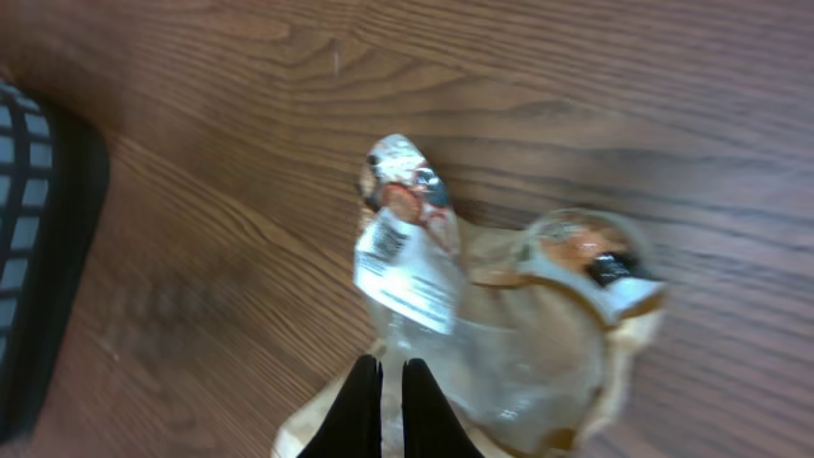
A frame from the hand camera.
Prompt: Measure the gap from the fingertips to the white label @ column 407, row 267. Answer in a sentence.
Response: The distance separating the white label @ column 407, row 267 from the fingertips is 70 millimeters.

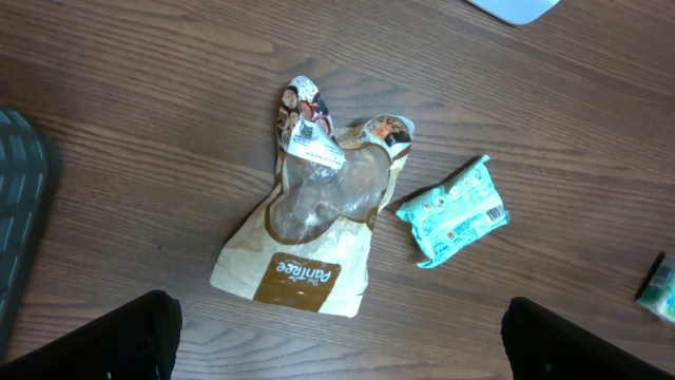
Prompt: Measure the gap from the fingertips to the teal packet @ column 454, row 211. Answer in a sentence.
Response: The distance separating the teal packet @ column 454, row 211 from the fingertips is 282 millimeters.

